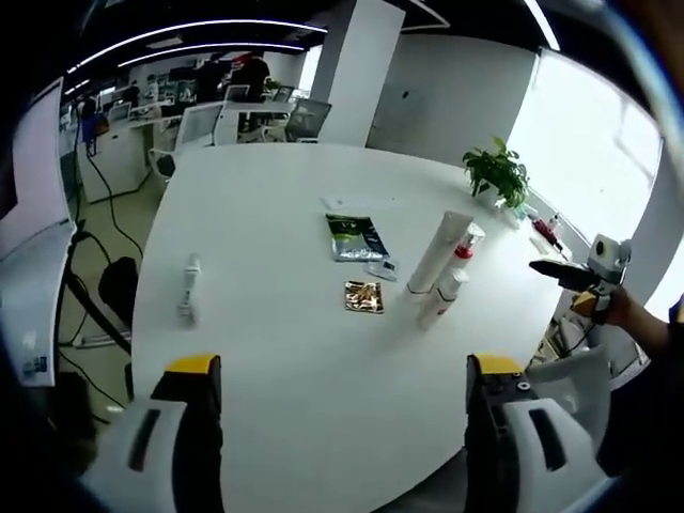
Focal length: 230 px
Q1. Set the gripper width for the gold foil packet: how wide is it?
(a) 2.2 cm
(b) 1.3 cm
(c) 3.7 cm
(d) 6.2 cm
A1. (d) 6.2 cm

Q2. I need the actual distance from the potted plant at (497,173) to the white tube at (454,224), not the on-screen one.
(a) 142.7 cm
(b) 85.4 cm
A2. (b) 85.4 cm

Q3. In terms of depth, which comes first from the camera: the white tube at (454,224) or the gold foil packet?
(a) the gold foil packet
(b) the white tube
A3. (b) the white tube

